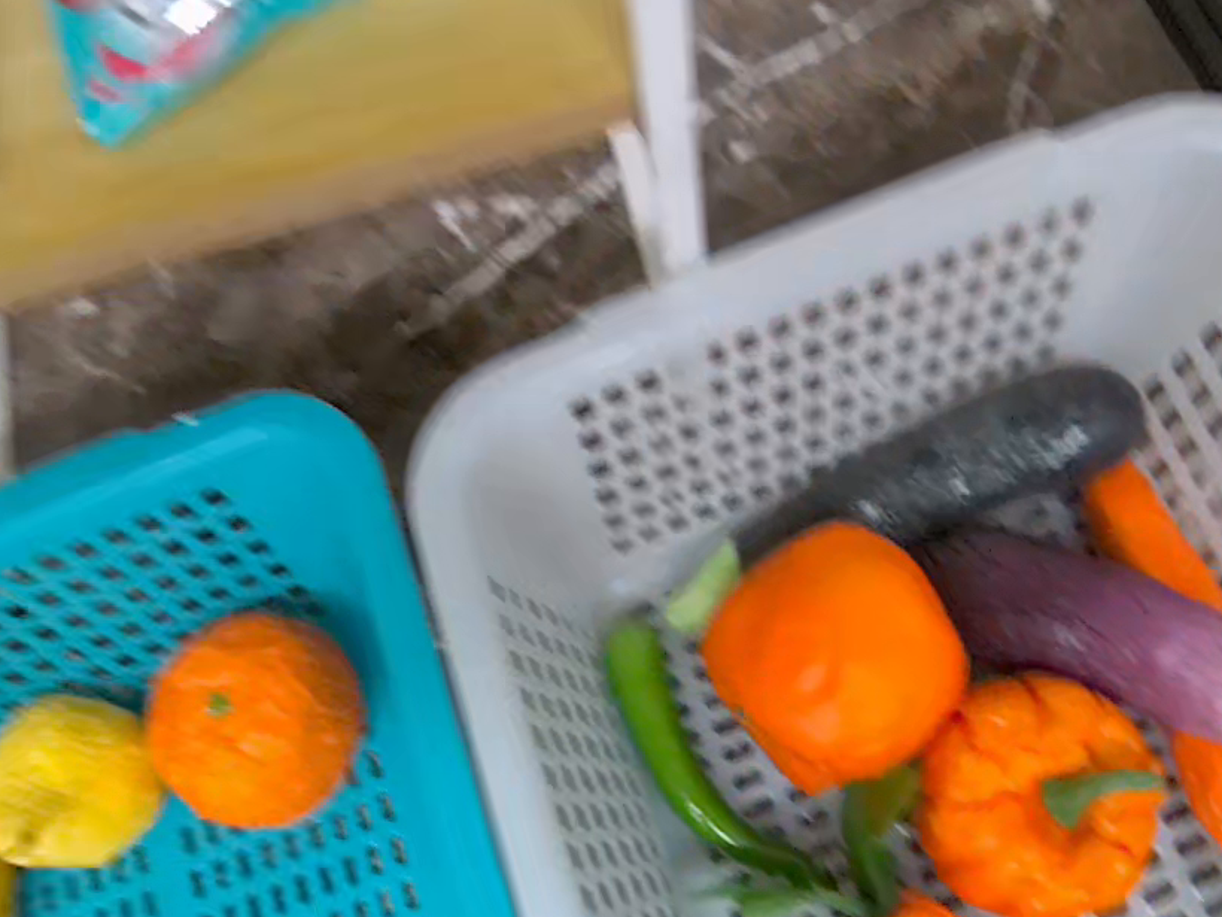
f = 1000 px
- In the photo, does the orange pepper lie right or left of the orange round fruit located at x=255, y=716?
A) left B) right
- B
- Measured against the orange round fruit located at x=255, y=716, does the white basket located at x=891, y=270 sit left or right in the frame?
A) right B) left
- A
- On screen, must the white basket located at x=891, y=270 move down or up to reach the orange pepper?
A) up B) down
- B
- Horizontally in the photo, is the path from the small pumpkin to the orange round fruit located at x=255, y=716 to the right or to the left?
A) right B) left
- B
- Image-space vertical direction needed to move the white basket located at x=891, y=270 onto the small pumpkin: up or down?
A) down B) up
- A
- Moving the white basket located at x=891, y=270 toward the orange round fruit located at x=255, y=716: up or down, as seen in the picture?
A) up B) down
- B
